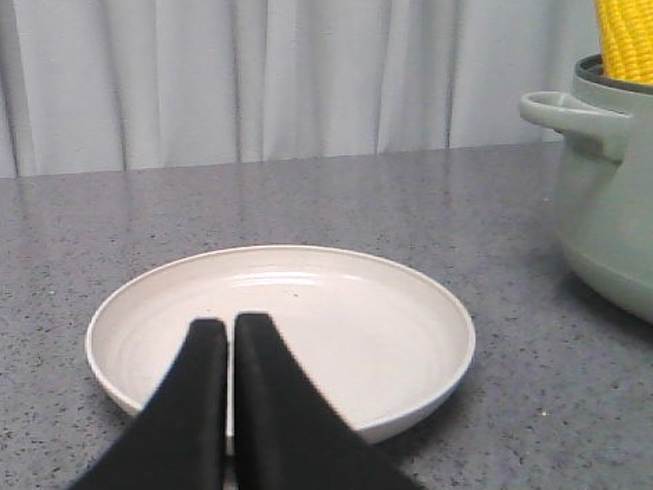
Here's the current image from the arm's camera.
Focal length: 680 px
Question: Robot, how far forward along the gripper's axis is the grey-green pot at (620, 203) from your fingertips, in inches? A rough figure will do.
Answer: 9

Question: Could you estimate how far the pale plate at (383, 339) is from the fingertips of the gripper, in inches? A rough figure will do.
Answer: 11

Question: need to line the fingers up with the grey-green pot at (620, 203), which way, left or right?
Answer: right

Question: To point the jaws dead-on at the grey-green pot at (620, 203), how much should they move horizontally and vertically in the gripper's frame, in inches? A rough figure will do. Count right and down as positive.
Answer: [8, 3]

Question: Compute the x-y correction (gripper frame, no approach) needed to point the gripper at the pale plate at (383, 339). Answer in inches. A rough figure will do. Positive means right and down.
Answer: [3, 6]

